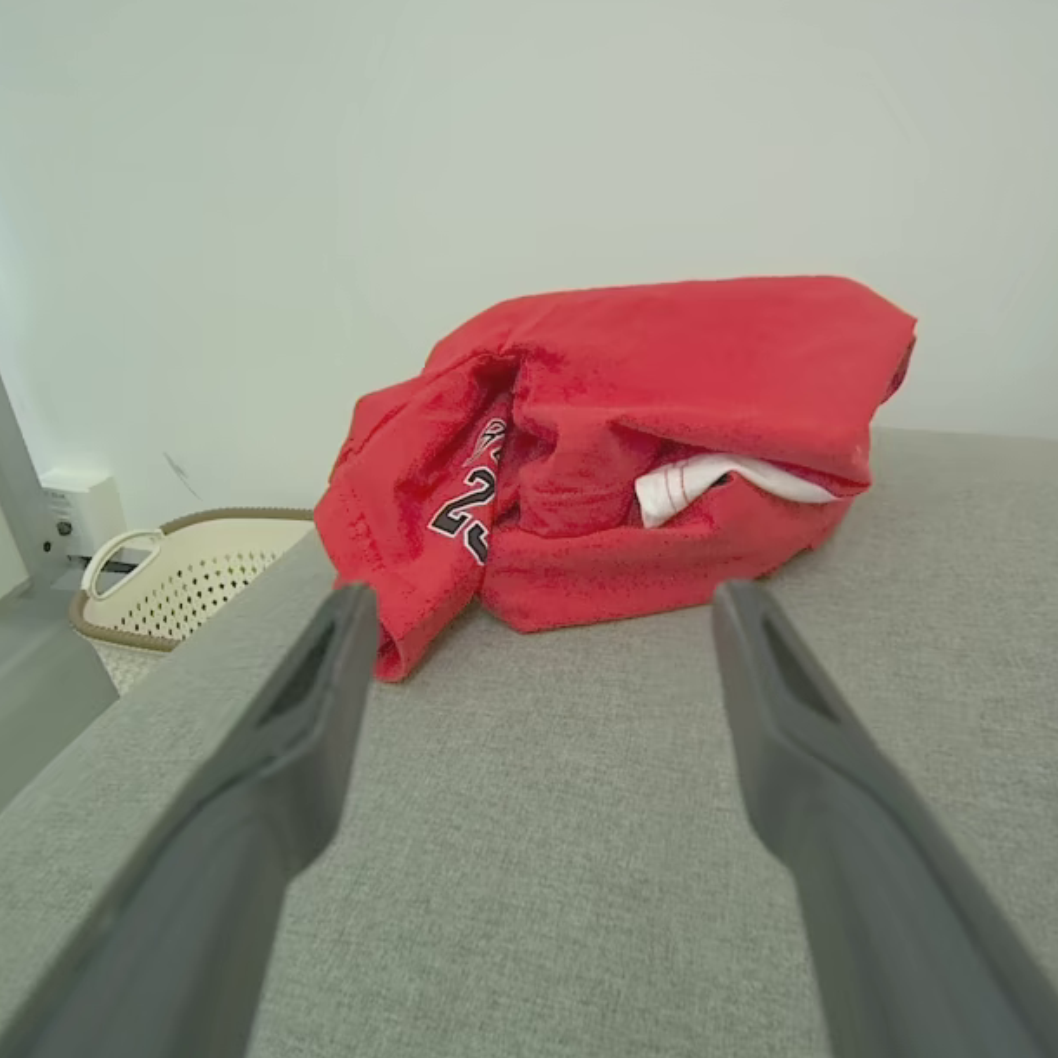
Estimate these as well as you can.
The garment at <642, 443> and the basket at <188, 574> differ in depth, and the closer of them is the garment.
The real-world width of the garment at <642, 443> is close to 131 millimeters.
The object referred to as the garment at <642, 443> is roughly 214 millimeters long.
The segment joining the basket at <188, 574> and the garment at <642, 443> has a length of 682 millimeters.
